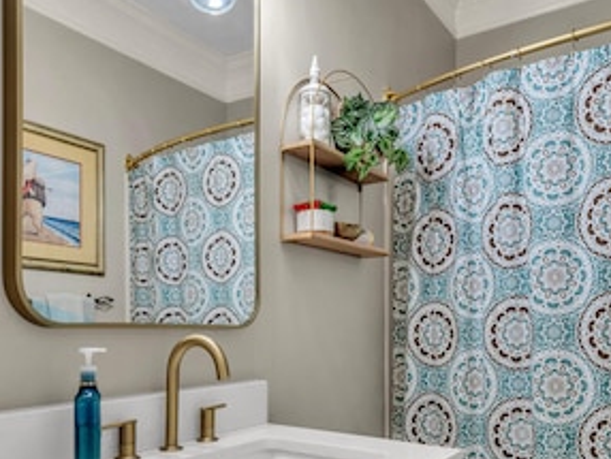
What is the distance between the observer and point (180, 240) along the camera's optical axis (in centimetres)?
128

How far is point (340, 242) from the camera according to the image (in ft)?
5.26

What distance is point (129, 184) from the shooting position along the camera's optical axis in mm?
1167

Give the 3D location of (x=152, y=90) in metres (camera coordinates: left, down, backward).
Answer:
(0.30, -0.27, -1.26)

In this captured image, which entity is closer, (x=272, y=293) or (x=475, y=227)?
(x=272, y=293)

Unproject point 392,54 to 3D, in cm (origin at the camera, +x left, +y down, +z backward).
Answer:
(-32, -60, -218)

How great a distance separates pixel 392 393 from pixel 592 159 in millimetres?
981

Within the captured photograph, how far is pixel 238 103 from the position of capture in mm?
1485

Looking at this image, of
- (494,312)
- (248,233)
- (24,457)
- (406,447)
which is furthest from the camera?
(494,312)

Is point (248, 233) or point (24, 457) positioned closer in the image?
point (24, 457)

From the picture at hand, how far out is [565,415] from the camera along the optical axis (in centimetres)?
156

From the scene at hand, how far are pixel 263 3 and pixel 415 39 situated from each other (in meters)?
0.92

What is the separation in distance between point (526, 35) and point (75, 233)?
2.12 metres

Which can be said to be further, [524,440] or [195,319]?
[524,440]

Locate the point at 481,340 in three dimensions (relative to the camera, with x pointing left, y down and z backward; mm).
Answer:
(-559, 358, -1766)

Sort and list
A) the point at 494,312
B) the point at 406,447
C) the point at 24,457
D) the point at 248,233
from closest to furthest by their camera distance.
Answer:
1. the point at 24,457
2. the point at 406,447
3. the point at 248,233
4. the point at 494,312

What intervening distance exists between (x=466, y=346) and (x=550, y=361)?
10.7 inches

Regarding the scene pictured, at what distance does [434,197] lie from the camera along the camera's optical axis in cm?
196

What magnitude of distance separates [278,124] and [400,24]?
0.90m

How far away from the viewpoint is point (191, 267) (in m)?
1.30

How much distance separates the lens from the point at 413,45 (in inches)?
92.0

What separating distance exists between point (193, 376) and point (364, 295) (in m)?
0.81

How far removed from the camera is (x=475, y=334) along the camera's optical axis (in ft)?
5.84
